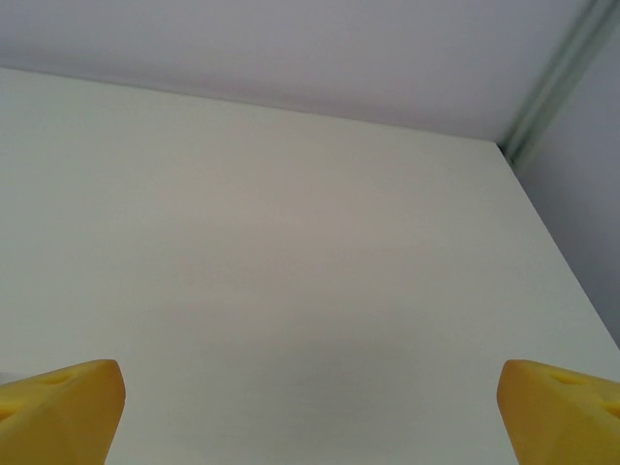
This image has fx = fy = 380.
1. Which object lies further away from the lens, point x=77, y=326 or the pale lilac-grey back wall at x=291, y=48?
the pale lilac-grey back wall at x=291, y=48
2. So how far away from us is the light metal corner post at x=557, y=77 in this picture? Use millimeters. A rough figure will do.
approximately 505 mm
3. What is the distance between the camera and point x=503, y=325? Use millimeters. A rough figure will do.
approximately 325 mm
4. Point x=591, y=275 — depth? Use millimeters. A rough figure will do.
approximately 420 mm
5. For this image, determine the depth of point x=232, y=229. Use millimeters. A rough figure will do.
approximately 347 mm
